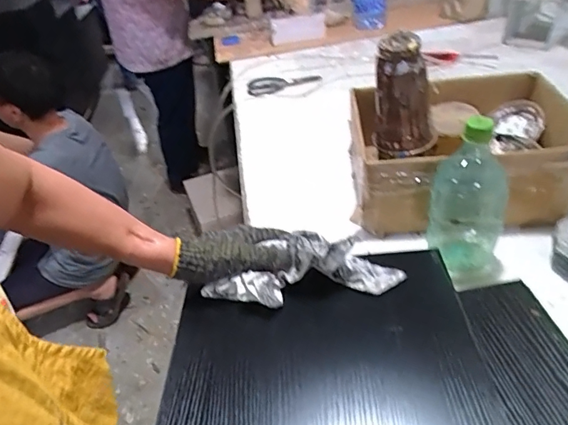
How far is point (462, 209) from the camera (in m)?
0.521
